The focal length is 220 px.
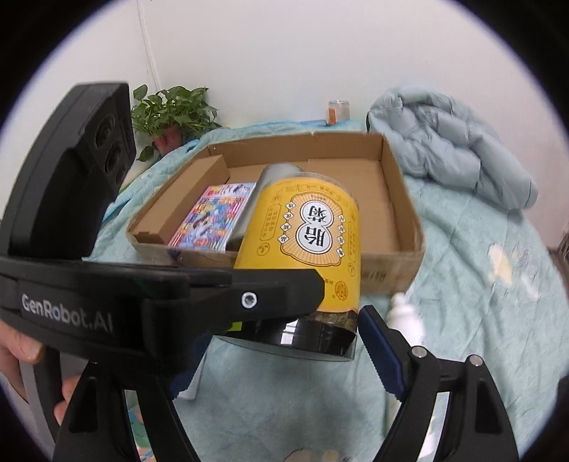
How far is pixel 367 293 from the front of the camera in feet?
0.761

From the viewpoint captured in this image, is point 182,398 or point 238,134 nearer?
point 182,398

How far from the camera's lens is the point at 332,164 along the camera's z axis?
45.5 cm

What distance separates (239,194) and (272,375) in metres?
0.294

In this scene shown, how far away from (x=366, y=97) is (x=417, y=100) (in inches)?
17.08

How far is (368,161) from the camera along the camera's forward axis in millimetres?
443

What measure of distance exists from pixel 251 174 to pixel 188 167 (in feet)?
0.506

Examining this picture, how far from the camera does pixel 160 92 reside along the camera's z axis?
0.655 meters

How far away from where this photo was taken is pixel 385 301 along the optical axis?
0.757ft

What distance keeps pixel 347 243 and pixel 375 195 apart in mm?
282

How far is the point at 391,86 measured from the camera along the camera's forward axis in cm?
62.5

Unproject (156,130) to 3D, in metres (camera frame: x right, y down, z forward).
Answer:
(-0.551, -0.491, 0.715)

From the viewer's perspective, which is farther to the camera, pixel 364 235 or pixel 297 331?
pixel 364 235

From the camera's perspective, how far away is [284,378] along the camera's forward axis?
0.635 ft

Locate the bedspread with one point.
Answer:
(480,302)

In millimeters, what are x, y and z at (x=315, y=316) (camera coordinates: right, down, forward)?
(14, 33, 97)

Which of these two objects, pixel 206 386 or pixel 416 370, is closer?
pixel 416 370

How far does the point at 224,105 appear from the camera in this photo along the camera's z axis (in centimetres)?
83.1
